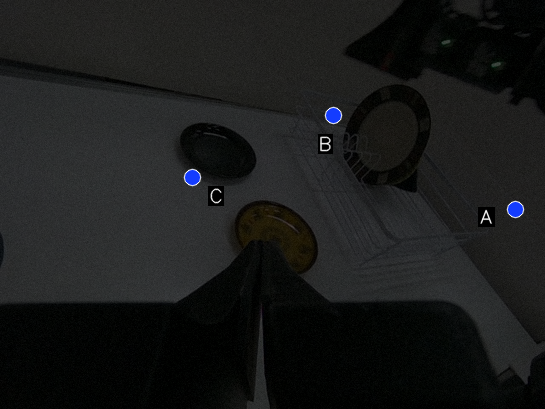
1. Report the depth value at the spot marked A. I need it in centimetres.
75.7
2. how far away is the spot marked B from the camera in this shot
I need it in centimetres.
99.2
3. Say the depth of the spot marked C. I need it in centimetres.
57.7
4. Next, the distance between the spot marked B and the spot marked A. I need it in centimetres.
52.6
